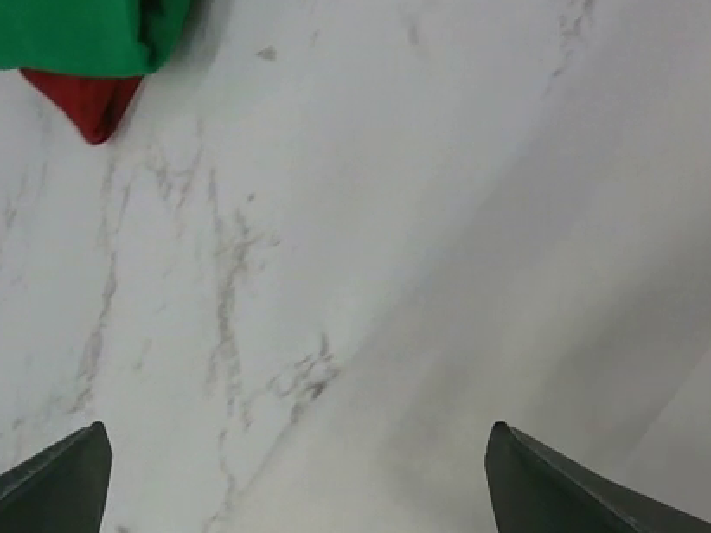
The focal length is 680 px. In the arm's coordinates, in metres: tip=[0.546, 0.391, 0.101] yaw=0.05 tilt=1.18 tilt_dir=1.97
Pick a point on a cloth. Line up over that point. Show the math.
Cloth: pixel (78, 4)
Where the gripper would land: (462, 453)
Gap right in the picture ≈ -0.156 m
Gap up in the picture ≈ 0.208 m
Picture right, in the arm's axes = (cos(yaw), sin(yaw)) = (cos(0.05), sin(0.05)) = (0.999, 0.050)
Picture up, in the arm's axes = (-sin(yaw), cos(yaw)) = (-0.050, 0.999)
Move = gap right × picture right + gap up × picture up = -0.156 × (0.999, 0.050) + 0.208 × (-0.050, 0.999) = (-0.166, 0.200) m
New position = tip + move = (0.546, 0.391) + (-0.166, 0.200) = (0.380, 0.591) m
Length of the move = √((-0.166)² + 0.200²) = 0.260 m
Lined up to begin with (within 0.02 m)? 0.260 ≥ 0.02, so no
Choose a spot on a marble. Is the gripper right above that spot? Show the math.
Marble: pixel (390, 123)
Where the gripper would land: (462, 453)
Gap right in the picture ≈ -0.019 m
Gap up in the picture ≈ 0.116 m
Picture right, in the arm's axes = (cos(yaw), sin(yaw)) = (cos(0.05), sin(0.05)) = (0.999, 0.050)
Picture up, in the arm's axes = (-sin(yaw), cos(yaw)) = (-0.050, 0.999)
Move = gap right × picture right + gap up × picture up = -0.019 × (0.999, 0.050) + 0.116 × (-0.050, 0.999) = (-0.025, 0.115) m
New position = tip + move = (0.546, 0.391) + (-0.025, 0.115) = (0.521, 0.506) m
Length of the move = √((-0.025)² + 0.115²) = 0.118 m
Lined up (within 0.02 m)? 0.118 ≥ 0.02, so no
